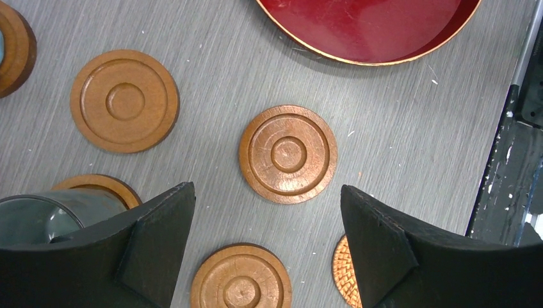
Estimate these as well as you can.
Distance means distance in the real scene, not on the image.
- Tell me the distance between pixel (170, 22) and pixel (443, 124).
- 34.2 cm
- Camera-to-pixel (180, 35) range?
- 30.7 cm
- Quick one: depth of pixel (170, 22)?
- 30.6 cm
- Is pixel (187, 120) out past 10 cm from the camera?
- yes
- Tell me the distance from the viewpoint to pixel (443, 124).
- 33.5 cm
